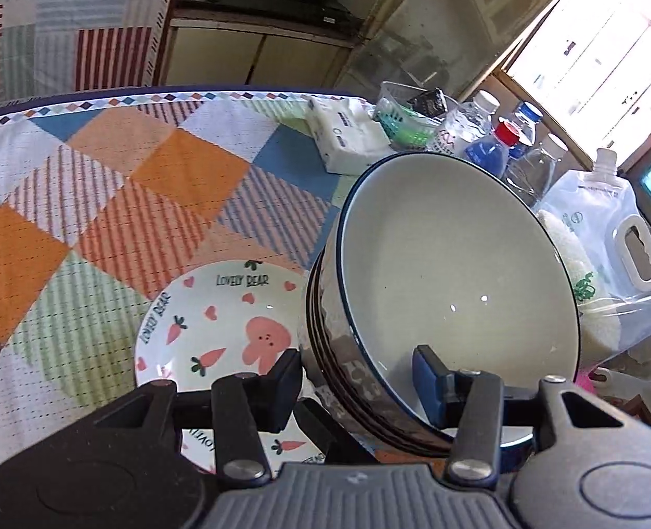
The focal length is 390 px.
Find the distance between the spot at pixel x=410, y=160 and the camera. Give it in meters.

~0.15 m

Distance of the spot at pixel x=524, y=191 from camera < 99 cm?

yes

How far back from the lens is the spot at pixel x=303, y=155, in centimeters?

~57 cm

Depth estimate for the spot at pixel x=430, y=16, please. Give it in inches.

~37 in

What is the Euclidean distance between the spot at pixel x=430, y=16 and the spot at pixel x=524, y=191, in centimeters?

~82 cm

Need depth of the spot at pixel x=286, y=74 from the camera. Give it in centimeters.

~141 cm

